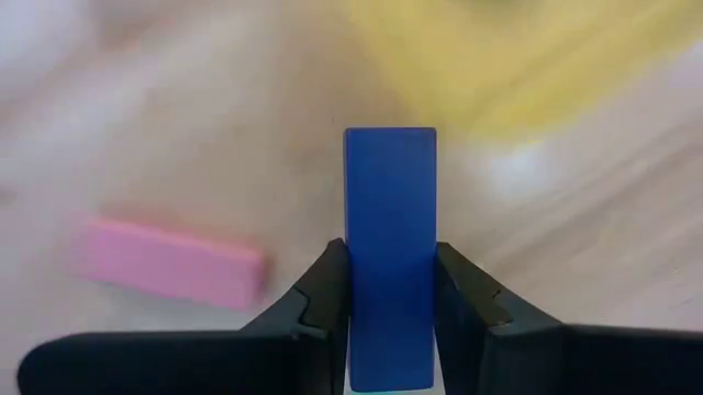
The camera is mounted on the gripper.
Input: Which lies at the greater depth: the blue block located at (391,252) or the pink block located at (166,261)?
Output: pink block
Input: How far does pixel (233,149) lie from the point of view of this shot? Measure in centimetres.
Output: 15.5
Input: Pixel (125,184) is how far from the camera? Measure in centimetres.
Output: 15.8
Input: what is distance of pixel (70,288) to the camera
Measure in centimetres.
Output: 16.3
Input: How far does pixel (325,24) lie from the point of view of this shot? Measure in centimetres.
Output: 15.0
Input: how far away is the pink block located at (166,261) from the blue block located at (391,252)
Measure in centimetres.
Output: 11.5
